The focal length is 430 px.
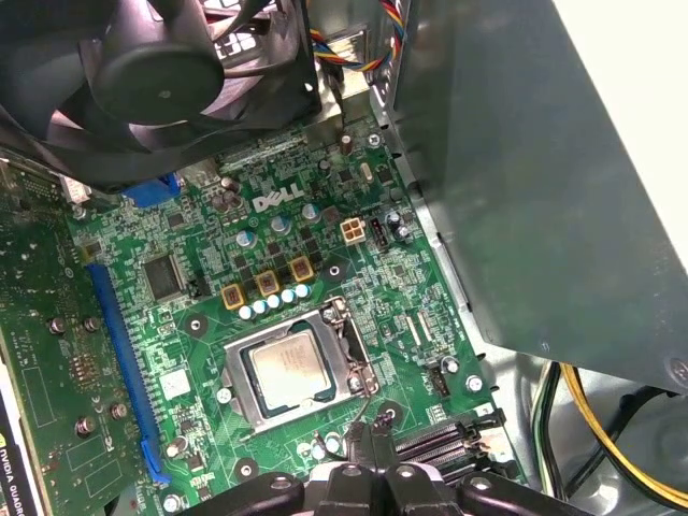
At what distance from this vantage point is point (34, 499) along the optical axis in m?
0.139

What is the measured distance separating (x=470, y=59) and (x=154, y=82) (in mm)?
89

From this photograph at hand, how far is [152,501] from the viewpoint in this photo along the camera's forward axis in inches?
8.08

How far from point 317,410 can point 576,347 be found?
122 mm

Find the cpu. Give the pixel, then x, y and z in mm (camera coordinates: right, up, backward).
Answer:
(291,369), at (-24, -51, -206)

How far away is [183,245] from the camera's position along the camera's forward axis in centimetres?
22.0

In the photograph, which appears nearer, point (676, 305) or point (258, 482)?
point (676, 305)

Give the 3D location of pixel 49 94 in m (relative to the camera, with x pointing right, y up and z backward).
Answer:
(-0.083, 0.048, -0.120)

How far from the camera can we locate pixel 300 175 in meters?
0.222

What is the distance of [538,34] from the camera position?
0.086 m

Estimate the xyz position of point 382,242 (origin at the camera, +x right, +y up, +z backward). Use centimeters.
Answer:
(2.0, 1.1, -21.3)

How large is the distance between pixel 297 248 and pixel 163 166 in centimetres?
7.5

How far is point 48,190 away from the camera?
0.658 ft

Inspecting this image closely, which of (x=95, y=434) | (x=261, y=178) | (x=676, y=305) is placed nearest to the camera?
(x=676, y=305)

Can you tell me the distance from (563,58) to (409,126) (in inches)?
5.01

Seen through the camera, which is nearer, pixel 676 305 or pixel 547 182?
pixel 676 305

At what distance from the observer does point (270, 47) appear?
0.512 ft

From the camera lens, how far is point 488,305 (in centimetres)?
19.0
